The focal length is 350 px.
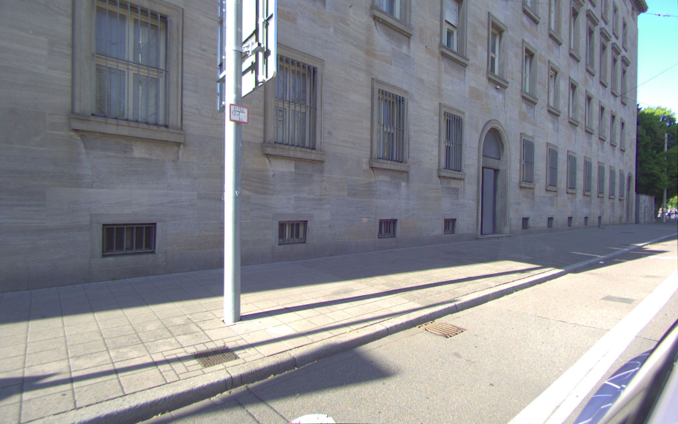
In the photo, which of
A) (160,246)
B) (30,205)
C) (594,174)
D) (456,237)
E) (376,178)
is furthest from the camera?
(594,174)

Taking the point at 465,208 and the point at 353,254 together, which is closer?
the point at 353,254

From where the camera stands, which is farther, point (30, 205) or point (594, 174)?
point (594, 174)

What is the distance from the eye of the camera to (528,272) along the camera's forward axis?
25.4 ft

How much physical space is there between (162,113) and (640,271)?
37.4 ft

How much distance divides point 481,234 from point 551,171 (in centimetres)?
831

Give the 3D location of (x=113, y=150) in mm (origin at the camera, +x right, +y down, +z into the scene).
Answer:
(-3671, -919, 5833)

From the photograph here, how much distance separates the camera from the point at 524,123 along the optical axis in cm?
1637

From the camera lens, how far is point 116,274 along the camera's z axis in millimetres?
5842

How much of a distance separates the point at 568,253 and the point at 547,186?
889 cm

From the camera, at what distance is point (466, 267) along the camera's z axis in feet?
26.2

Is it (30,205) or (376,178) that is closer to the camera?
(30,205)

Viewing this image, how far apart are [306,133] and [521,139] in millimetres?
12151

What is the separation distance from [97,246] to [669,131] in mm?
59586

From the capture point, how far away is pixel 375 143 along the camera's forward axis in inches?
387

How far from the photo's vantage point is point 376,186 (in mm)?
9970

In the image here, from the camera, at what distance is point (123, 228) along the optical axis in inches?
240

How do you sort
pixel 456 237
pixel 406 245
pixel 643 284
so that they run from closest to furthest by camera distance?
1. pixel 643 284
2. pixel 406 245
3. pixel 456 237

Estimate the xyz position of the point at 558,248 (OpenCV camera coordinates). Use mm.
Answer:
(7522, 1322, 11761)

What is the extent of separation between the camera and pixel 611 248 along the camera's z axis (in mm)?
12732

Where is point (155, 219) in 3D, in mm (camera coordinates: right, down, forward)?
(-3195, 199, 6265)

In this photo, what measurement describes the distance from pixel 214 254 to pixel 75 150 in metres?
2.81

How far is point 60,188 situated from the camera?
17.7 ft
